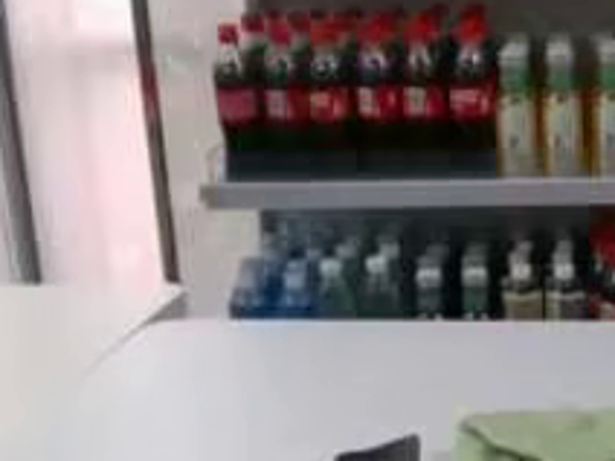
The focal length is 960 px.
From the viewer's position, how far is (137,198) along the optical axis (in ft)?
7.863

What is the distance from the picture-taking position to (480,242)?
166.7cm

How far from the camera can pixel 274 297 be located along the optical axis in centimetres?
160.1

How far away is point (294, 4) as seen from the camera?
5.908ft

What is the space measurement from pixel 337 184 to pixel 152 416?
0.927m

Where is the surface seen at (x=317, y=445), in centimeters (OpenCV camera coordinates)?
(0.7, 11.3, 51.8)

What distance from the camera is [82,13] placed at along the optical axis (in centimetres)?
232.4

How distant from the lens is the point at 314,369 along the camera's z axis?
0.616 meters

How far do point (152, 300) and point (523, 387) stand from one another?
32.9 centimetres

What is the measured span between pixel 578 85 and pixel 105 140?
1.294m

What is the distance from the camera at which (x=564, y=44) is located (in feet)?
4.706

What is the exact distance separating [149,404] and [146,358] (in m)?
0.074

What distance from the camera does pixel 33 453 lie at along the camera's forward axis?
0.550 m

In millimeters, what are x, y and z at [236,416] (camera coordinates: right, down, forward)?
(-37, 105, 566)

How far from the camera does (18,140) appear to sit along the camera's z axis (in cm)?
239.8

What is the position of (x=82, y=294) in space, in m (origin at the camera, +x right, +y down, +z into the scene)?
(-0.167, 0.050, 0.808)
